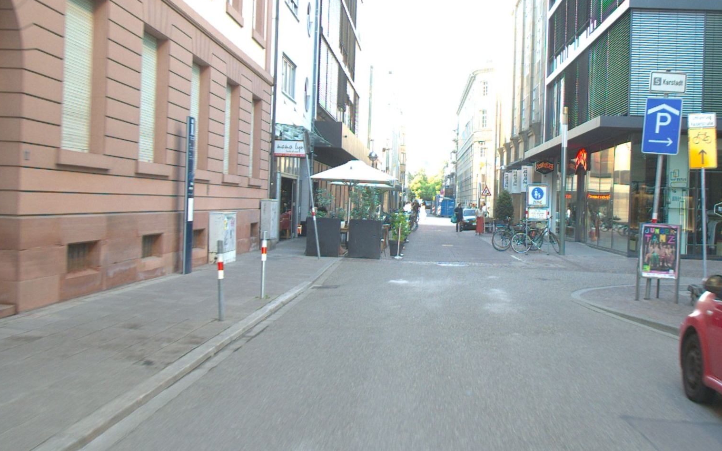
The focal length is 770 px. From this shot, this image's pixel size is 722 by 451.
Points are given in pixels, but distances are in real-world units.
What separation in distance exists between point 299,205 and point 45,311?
19802 mm

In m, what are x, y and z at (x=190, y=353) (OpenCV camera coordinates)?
(-1.67, 1.19, 7.70)

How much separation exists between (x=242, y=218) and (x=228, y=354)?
1181 centimetres

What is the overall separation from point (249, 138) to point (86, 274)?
9.94 metres

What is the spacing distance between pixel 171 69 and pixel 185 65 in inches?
29.6

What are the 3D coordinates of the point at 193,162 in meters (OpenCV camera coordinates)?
(-3.12, -1.13, 14.57)

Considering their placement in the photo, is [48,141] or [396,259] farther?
[396,259]

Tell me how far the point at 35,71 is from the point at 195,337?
358 centimetres

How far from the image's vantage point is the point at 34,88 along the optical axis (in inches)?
362

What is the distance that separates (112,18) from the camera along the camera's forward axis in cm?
1137

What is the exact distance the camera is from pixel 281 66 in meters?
24.8

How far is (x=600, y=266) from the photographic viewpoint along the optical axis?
2073 centimetres

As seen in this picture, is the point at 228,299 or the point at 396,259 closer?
the point at 228,299

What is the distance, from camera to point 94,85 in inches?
448

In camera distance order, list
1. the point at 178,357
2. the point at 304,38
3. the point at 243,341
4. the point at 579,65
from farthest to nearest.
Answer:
the point at 579,65
the point at 304,38
the point at 243,341
the point at 178,357

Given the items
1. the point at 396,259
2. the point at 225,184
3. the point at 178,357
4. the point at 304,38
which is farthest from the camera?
the point at 304,38

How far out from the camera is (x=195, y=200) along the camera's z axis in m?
15.8

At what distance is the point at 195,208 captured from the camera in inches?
624

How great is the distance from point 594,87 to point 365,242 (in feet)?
41.9

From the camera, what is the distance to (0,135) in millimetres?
9075

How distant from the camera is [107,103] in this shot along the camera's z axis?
37.2 ft

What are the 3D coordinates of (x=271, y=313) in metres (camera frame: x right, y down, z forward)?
(-1.25, 1.17, 10.89)

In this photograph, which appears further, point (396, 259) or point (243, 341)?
point (396, 259)
